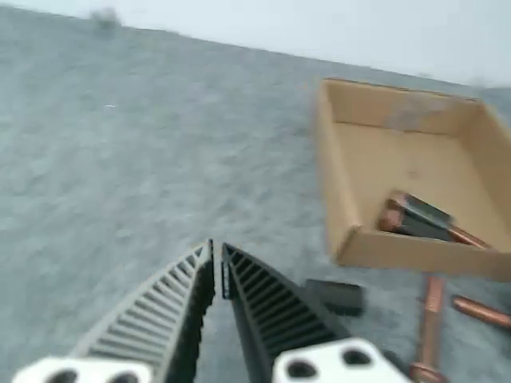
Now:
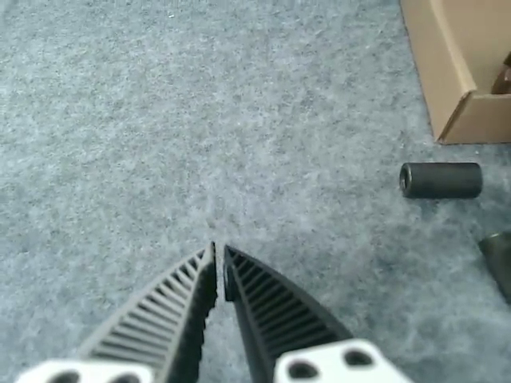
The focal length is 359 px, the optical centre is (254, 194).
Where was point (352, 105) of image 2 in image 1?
[265, 218]
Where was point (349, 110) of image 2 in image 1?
[262, 222]
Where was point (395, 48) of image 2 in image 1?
[305, 174]
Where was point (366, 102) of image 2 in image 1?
[277, 217]
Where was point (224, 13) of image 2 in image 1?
[162, 113]
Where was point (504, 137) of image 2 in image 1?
[384, 265]
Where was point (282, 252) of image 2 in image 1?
hidden
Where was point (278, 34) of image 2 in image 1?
[208, 142]
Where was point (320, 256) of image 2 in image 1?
[220, 366]
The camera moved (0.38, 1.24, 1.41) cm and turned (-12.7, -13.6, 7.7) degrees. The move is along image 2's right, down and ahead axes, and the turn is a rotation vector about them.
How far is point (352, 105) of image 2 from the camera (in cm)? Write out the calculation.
In image 1: (265, 218)
Lens distortion: small
Without the rotation = (265, 218) rotated by (12.7, 13.6, -7.7) degrees = (351, 129)
Parallax in y = 129 - 105 = 24 px
Pixels from centre = 129 - 194 = -65 px
Depth = (focal length * move down - pixels from centre * move ahead) / parallax = (359 * 1.24 - (-65) * 1.41) / 24 = (445.16 - (-91.65)) / 24 = 536.81 / 24 = 22.4 cm
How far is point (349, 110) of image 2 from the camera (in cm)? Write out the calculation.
In image 1: (262, 222)
Lens distortion: small
Without the rotation = (262, 222) rotated by (12.7, 13.6, -7.7) degrees = (348, 134)
Parallax in y = 134 - 110 = 24 px
Pixels from centre = 134 - 194 = -60 px
Depth = (focal length * move down - pixels from centre * move ahead) / parallax = (359 * 1.24 - (-60) * 1.41) / 24 = (445.16 - (-84.6)) / 24 = 529.76 / 24 = 22.1 cm
